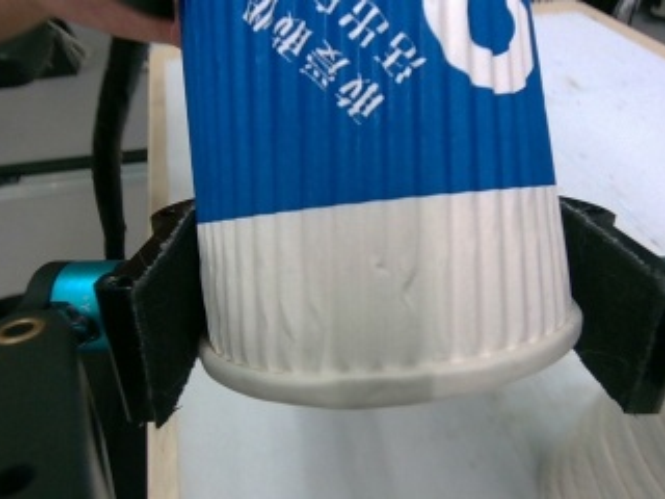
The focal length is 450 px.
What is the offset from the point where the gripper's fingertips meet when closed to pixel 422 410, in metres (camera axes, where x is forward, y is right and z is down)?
(0.092, 0.031, 0.065)

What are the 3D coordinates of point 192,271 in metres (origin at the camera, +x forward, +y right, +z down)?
(0.094, -0.029, 0.005)

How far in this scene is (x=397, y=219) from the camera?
7.0 cm

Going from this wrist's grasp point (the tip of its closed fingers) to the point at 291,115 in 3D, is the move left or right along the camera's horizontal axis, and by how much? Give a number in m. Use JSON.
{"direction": "left", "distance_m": 0.017}

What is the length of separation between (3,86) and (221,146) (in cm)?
37.5

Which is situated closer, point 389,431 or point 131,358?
point 131,358

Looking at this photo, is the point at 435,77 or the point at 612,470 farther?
the point at 612,470

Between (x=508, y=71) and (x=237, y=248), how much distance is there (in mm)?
53

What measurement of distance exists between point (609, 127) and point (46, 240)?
139.4 cm

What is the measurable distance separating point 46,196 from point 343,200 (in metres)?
1.639

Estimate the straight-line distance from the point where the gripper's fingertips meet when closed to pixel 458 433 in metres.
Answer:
0.121

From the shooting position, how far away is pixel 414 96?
0.069m

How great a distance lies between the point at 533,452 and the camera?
0.191 meters

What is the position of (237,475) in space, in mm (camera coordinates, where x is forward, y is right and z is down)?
(187, -39, 94)

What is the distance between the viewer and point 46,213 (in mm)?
1372

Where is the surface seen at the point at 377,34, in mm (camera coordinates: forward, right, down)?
(68, 7, -32)

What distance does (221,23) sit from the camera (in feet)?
0.241

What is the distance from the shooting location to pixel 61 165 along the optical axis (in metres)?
1.544

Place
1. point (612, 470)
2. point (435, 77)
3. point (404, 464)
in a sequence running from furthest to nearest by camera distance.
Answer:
point (404, 464) > point (612, 470) > point (435, 77)

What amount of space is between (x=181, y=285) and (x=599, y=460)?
0.137 m

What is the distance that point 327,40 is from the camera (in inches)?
2.71

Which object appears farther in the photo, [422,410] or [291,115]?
[422,410]

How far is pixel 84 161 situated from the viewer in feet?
5.101

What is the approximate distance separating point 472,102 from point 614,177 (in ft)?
1.026

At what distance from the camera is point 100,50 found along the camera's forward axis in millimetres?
2136

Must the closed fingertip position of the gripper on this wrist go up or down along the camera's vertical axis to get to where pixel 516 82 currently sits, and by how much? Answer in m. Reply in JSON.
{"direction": "up", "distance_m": 0.036}

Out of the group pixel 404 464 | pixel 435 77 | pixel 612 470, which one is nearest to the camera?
pixel 435 77
